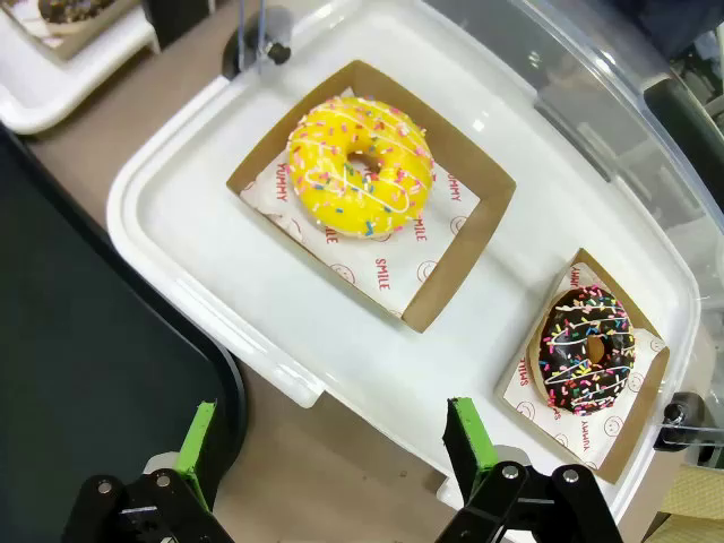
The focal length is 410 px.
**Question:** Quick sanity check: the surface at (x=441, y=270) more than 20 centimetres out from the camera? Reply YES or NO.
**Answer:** YES.

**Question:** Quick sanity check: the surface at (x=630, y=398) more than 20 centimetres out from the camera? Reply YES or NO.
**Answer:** YES.

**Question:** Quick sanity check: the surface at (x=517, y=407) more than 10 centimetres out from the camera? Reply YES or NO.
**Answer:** YES.

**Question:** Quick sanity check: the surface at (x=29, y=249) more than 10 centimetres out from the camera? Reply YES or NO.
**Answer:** YES.

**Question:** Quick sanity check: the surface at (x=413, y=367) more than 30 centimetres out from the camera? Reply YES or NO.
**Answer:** NO.

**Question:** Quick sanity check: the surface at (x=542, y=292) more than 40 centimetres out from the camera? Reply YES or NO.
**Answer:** NO.

